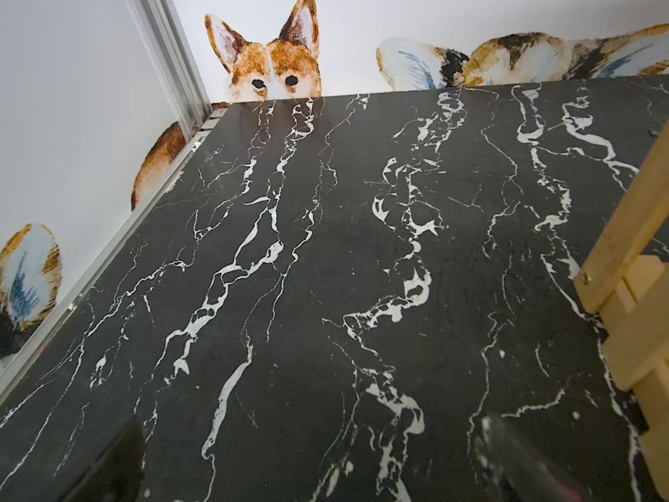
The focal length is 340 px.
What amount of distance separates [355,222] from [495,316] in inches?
4.43

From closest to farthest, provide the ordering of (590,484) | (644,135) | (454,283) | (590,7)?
(590,484) < (454,283) < (644,135) < (590,7)

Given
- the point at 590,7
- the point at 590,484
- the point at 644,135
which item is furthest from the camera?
the point at 590,7

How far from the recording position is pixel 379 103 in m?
0.379

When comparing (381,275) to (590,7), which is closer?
(381,275)

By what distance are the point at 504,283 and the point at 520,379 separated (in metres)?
0.056

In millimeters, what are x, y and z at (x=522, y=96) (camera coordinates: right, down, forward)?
(186, -145, 346)

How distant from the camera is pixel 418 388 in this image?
6.98 inches

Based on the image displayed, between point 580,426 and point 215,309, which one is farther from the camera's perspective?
point 215,309

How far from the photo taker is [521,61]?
0.380 metres

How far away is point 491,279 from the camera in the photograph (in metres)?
0.214

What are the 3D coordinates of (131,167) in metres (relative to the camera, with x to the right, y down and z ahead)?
(-0.240, -0.092, 0.381)

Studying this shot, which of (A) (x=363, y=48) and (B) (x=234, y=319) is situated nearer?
(B) (x=234, y=319)

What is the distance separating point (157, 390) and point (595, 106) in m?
0.411

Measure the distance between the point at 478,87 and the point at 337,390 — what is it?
1.110 feet

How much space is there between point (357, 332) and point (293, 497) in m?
0.082

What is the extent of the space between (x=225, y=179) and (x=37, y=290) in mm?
191

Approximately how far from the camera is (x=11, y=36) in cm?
25.1

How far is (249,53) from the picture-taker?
1.375ft

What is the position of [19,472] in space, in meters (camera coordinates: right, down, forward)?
(-0.169, 0.111, 0.172)

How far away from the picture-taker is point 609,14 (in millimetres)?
341

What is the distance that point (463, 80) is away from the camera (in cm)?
40.2

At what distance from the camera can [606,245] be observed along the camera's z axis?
0.580 ft
